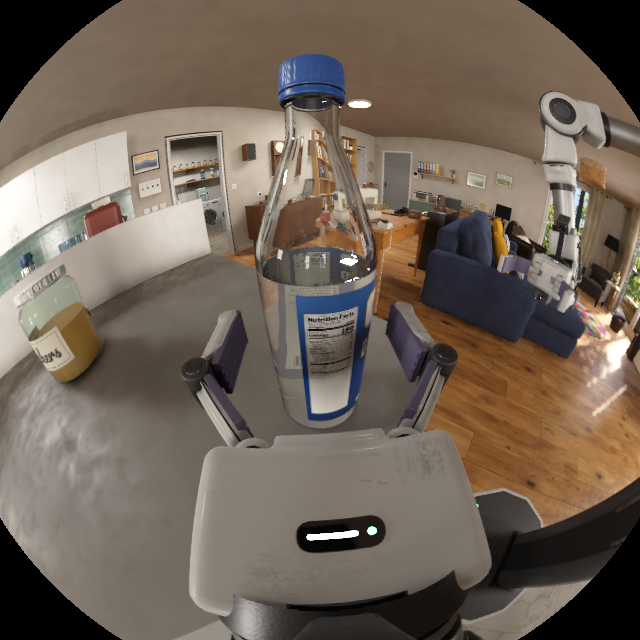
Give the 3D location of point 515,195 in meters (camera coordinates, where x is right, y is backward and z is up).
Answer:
(4.541, -3.292, 2.892)

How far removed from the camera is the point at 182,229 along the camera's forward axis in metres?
0.48

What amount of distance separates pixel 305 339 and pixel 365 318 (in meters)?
0.03

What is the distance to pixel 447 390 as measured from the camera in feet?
4.00

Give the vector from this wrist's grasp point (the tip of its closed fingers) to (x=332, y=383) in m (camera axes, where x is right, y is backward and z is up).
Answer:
(0.009, 0.004, -0.035)

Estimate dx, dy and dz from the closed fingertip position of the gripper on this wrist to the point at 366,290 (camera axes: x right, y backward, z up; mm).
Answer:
(24, 30, 17)

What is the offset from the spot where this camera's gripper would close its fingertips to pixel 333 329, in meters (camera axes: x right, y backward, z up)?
(0.008, 0.028, -0.002)

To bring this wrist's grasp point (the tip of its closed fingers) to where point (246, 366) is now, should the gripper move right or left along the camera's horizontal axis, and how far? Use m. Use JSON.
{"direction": "left", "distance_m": 0.076}

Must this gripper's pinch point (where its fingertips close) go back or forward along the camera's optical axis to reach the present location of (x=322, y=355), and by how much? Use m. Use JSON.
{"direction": "back", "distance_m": 0.019}

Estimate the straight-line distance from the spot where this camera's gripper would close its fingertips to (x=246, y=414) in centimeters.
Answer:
11.2

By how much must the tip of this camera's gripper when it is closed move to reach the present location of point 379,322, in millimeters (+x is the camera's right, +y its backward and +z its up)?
(80, -153, -1)

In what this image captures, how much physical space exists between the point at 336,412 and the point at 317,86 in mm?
190

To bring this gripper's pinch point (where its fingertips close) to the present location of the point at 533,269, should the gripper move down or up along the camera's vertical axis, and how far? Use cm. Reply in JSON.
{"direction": "up", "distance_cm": 8.3}

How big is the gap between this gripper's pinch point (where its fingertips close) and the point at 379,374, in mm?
114

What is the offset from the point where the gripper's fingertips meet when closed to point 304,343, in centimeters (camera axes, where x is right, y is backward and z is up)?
(-0.6, 2.4, -0.9)

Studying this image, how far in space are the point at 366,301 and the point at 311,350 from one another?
0.122 ft

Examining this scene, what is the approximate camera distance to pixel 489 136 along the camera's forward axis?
95.58 inches

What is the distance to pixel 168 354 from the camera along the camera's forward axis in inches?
9.49

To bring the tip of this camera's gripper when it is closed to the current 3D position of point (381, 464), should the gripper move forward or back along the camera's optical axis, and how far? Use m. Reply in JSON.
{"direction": "back", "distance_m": 0.090}

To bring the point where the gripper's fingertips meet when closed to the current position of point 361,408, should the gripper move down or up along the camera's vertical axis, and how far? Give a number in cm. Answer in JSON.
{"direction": "down", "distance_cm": 7.5}
